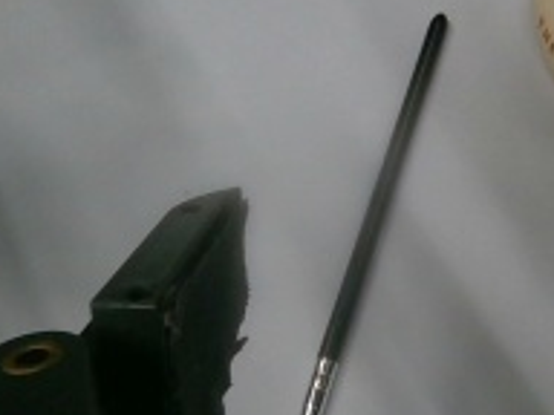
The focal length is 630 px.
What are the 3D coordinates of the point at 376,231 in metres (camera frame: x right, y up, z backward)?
(0.029, -0.007, -0.178)

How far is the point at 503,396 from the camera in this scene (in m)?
0.16

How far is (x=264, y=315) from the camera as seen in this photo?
7.04 inches

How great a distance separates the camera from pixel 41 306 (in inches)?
7.74

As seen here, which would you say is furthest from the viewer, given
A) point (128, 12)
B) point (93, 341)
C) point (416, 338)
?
point (128, 12)

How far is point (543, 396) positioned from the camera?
0.15 meters

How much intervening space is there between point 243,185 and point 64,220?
0.06 m

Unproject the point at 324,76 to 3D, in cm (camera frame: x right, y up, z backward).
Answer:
(1.6, 4.2, -20.1)

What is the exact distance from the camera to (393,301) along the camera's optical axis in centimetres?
17.1

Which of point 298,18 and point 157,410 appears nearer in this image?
point 157,410

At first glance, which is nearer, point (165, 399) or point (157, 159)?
point (165, 399)

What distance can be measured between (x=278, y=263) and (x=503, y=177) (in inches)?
2.76

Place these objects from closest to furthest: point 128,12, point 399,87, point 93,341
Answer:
point 93,341 < point 399,87 < point 128,12

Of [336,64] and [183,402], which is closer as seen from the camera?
[183,402]

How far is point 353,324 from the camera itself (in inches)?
6.77

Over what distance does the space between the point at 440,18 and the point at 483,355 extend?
10.6 cm

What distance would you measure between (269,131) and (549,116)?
8.6 cm

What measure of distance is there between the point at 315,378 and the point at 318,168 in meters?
0.06

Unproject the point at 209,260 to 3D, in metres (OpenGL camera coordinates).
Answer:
(-0.009, -0.007, -0.084)

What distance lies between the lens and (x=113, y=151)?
0.688 feet

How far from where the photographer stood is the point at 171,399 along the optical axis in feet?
0.23

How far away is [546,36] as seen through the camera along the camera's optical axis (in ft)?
0.54
